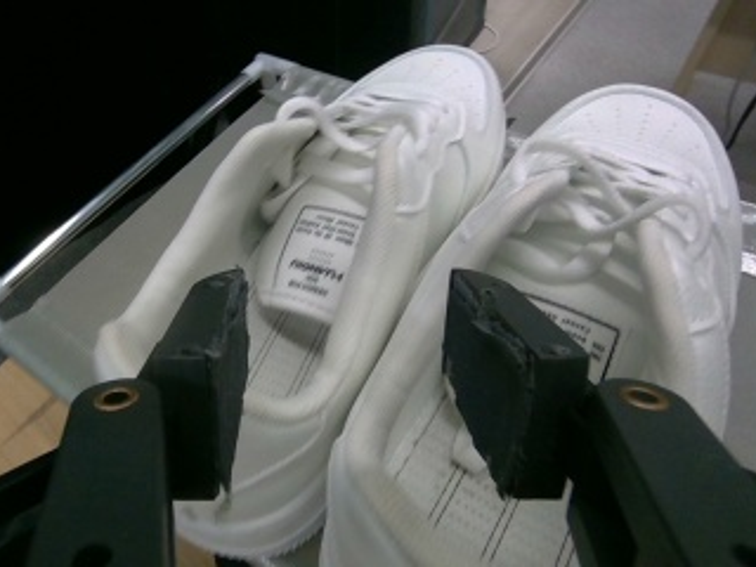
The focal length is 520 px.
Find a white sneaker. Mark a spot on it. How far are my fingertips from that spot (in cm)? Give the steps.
Where the fingertips would meet: pixel (346, 313), depth: about 11.2 cm
White sneaker: pixel (343, 187), depth: about 21.1 cm
Ahead = object depth - fingertip depth = 21.1 - 11.2 = 9.9 cm
Right of the fingertips: about 0.7 cm
Down from the fingertips: about -4.6 cm
Total distance = sqrt(ahead^2 + right^2 + down^2) = sqrt(9.9^2 + 0.7^2 + (-4.6)^2) = 10.9 cm
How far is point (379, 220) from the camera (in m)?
0.16
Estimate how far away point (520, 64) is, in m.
1.63
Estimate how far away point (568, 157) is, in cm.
17.8
